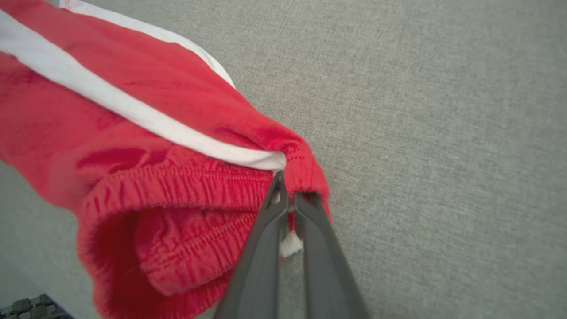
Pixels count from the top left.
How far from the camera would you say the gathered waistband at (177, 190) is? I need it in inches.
It's roughly 3 in from the lens.

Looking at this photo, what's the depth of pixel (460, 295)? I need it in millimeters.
Close to 89 mm.

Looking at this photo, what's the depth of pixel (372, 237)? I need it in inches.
I'd say 4 in.

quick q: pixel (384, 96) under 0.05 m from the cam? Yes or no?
no

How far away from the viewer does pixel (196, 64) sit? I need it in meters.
Estimated at 0.13 m.

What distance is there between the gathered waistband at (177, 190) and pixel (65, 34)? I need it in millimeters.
Around 118 mm, point to point.

